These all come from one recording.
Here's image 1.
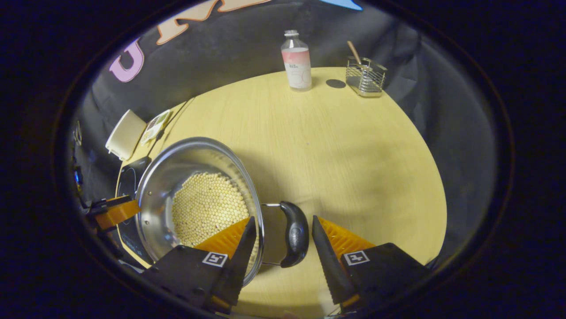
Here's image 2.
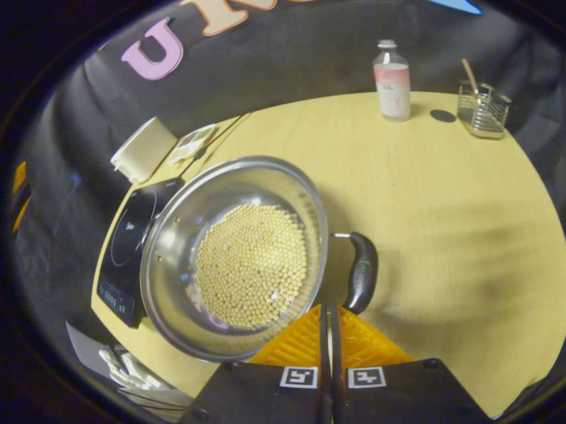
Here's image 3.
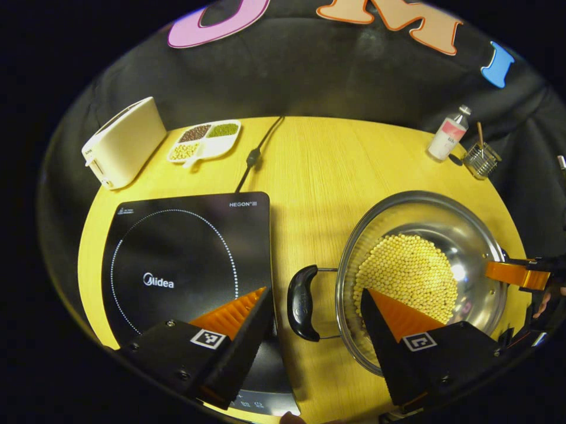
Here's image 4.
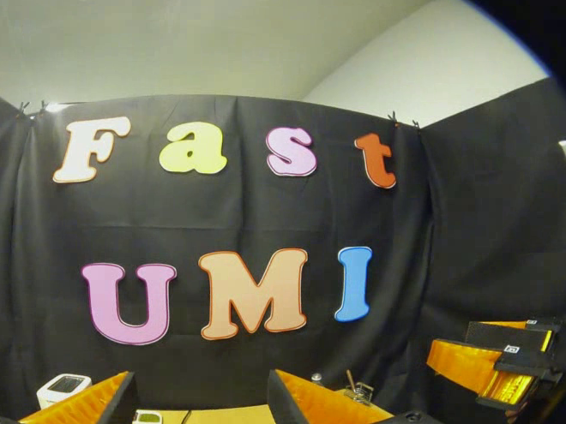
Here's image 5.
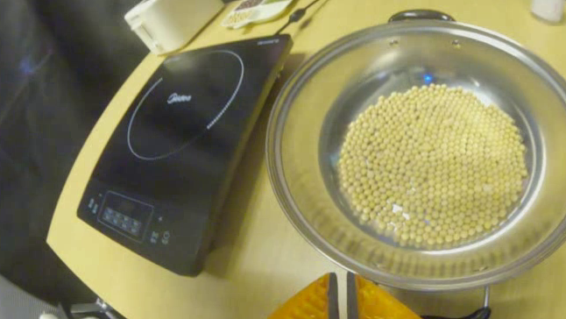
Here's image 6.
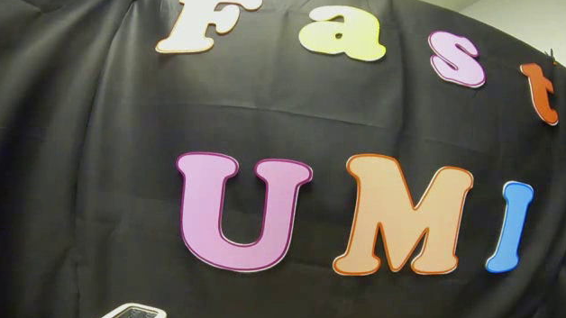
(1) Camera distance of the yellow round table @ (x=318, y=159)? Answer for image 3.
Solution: 33.3 centimeters.
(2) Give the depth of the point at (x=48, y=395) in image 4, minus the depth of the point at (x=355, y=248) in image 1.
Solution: 27.2 centimeters.
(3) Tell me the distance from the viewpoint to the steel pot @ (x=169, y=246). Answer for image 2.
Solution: 30.0 centimeters.
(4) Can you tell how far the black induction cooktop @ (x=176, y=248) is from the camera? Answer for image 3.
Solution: 19.7 centimeters.
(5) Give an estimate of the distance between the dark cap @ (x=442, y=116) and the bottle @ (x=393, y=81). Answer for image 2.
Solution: 14.5 centimeters.
